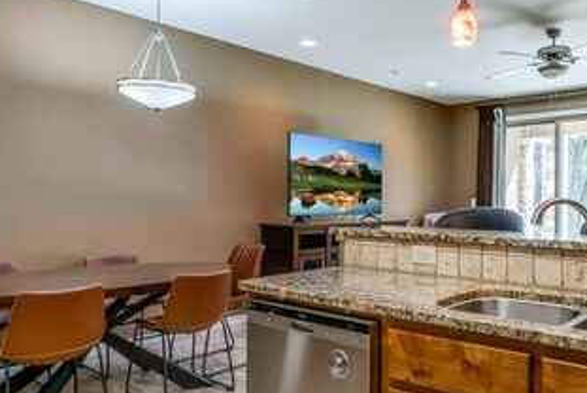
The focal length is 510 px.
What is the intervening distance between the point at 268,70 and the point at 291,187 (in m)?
1.20

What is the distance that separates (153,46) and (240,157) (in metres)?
1.22

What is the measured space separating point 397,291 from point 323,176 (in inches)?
159

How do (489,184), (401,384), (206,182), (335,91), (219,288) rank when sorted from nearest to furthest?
(401,384) → (219,288) → (206,182) → (335,91) → (489,184)

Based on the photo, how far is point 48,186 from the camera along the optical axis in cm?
403

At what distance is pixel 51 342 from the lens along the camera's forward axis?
8.60 feet

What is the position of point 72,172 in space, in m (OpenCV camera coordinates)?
(-1.60, -0.17, 4.14)

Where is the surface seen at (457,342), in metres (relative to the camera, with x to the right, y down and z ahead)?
(0.44, 0.39, 1.31)

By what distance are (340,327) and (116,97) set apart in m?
3.36

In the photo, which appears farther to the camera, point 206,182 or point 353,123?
point 353,123

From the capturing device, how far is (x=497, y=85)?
6.24 m

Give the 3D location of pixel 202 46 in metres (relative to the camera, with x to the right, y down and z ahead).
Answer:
(-0.76, -1.33, 4.80)

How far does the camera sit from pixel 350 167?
596cm

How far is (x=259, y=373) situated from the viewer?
185 cm

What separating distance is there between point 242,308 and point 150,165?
1574 mm

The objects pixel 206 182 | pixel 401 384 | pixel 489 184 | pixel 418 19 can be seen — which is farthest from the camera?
pixel 489 184

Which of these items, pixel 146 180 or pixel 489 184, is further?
pixel 489 184

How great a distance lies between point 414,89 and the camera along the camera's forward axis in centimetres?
669

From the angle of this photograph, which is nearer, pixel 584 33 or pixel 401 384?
pixel 401 384

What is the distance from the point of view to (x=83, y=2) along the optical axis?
421cm

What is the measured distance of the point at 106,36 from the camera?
431cm

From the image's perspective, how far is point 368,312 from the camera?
152cm

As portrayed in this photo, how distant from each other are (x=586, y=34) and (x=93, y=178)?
4251mm
